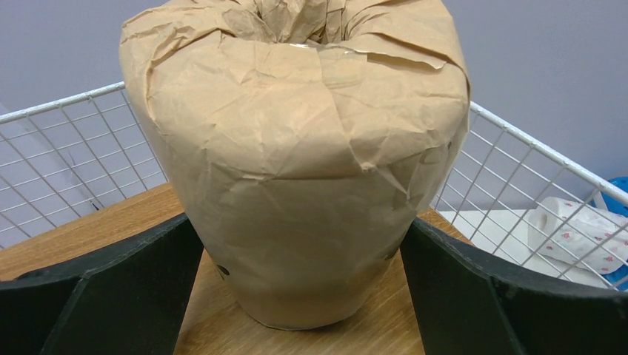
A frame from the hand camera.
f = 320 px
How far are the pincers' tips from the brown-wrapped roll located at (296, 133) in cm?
Distance from the fingertips to the brown-wrapped roll located at (296, 133): 9.3 centimeters.
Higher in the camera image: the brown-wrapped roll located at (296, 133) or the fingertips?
In the camera image, the brown-wrapped roll located at (296, 133) appears higher than the fingertips.
